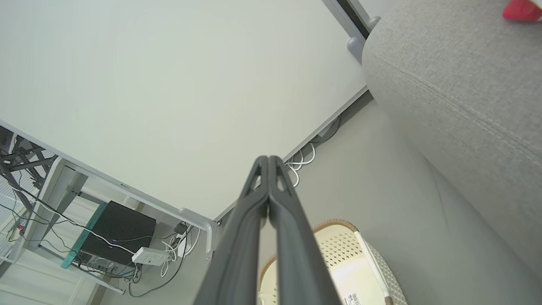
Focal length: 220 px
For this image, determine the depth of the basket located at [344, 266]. ~54.6 cm
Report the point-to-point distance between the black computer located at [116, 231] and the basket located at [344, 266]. ~195.6 cm
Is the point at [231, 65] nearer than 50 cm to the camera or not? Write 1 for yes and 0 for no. 0
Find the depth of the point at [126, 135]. ~77.8 cm
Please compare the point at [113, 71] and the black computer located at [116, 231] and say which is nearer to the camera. The point at [113, 71]
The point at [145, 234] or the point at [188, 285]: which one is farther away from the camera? The point at [145, 234]
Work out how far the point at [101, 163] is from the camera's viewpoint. ~83.5 cm
